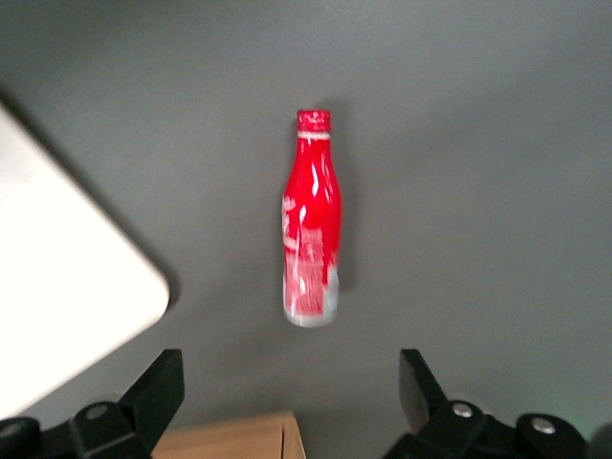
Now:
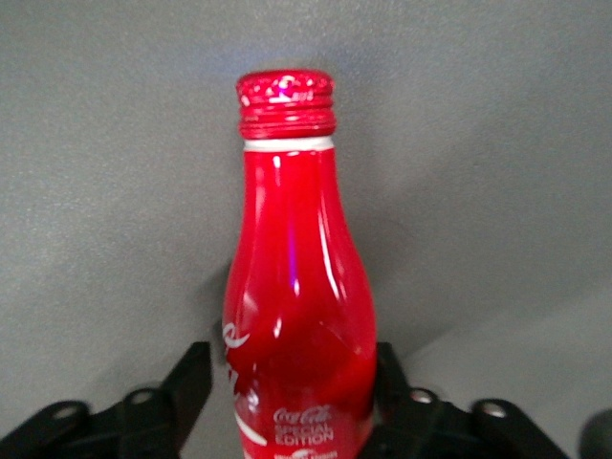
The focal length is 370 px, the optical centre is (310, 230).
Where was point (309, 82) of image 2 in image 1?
[322, 114]
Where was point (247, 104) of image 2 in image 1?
[300, 120]
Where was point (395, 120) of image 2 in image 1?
[353, 123]
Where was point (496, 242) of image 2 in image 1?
[396, 179]
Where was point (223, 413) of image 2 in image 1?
[269, 252]
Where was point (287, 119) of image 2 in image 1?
[310, 124]
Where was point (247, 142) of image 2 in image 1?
[299, 133]
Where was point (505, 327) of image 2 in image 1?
[401, 220]
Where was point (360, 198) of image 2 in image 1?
[337, 155]
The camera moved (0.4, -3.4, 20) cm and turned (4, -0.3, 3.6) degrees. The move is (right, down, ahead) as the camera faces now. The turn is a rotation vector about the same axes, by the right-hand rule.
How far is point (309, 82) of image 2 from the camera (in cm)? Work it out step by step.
Match in image 1: (322, 114)
Lens distortion: small
Without the rotation = (322, 114) rotated by (-4, 0.3, -3.6) degrees = (317, 141)
Disparity in y = 141 − 82 = 59 px
Pixels from centre = 141 − 230 = -89 px
Depth = (focal length × move down − pixels from centre × move ahead) / disparity = (370 × (-3.4) − (-89) × 20) / 59 = (-1258 − (-1780)) / 59 = 522 / 59 = 8.8 cm
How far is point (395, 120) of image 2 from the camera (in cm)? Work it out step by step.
Match in image 1: (353, 123)
Lens distortion: small
Without the rotation = (353, 123) rotated by (-4, 0.3, -3.6) degrees = (348, 148)
Disparity in x = 348 − 395 = -47 px
Pixels from centre = 348 − 310 = 38 px
Depth = (focal length × move right − pixels from centre × move ahead) / disparity = (370 × 0.4 − 38 × 20) / (-47) = (148 − 760) / (-47) = -612 / (-47) = 13.0 cm
